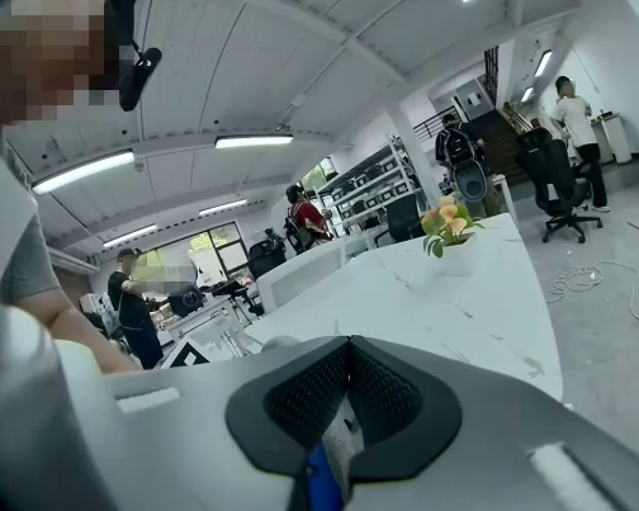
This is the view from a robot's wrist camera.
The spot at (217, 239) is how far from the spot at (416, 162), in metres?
Roughly 5.11 m

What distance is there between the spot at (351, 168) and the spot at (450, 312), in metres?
Roughly 3.34 m

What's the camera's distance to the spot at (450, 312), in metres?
Roughly 0.23 m

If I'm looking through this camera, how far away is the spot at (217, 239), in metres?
Roughly 5.06 m

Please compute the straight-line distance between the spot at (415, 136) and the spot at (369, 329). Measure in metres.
Roughly 3.45 m

